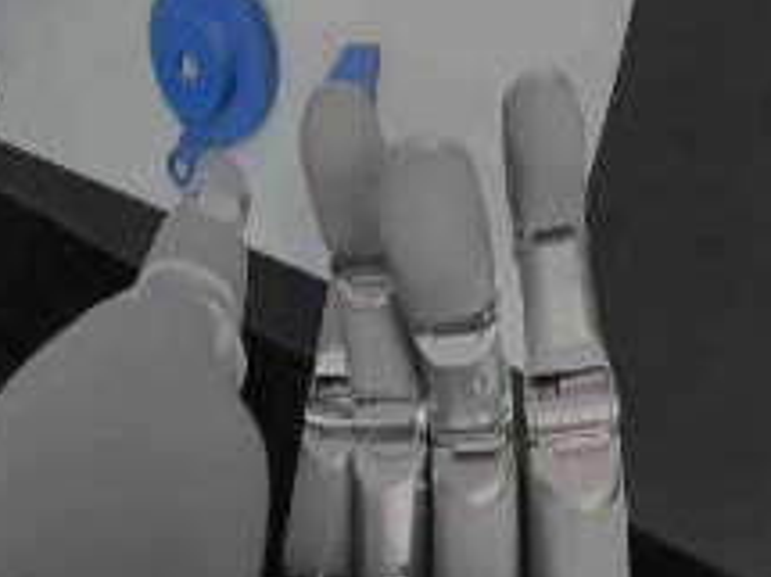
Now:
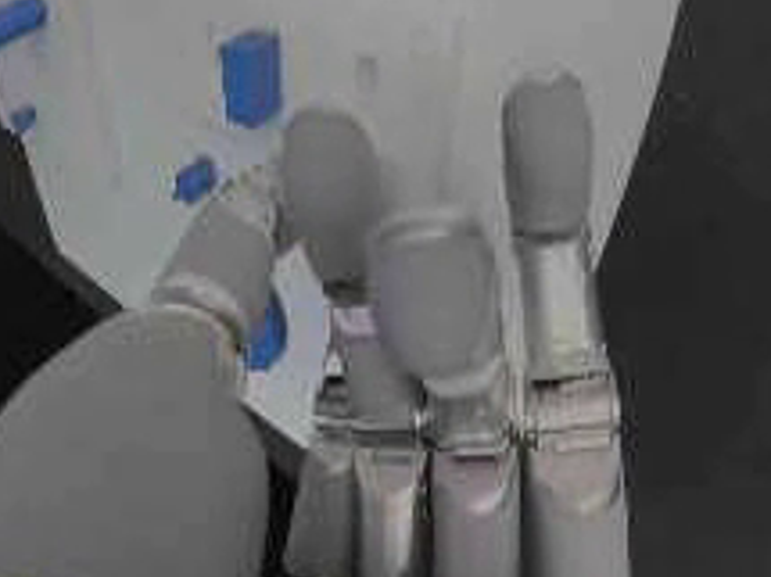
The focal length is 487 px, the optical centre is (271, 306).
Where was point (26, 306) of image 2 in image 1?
out of view
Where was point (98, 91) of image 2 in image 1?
out of view
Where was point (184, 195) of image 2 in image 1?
out of view
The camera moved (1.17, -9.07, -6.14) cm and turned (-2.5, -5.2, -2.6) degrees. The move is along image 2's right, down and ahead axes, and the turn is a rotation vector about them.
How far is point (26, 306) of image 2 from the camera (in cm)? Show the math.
In image 1: out of view, so can't triangulate
Depth by eye ≈ 96.0 cm
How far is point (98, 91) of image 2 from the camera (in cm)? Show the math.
In image 1: out of view, so can't triangulate
Depth by eye ≈ 23.2 cm
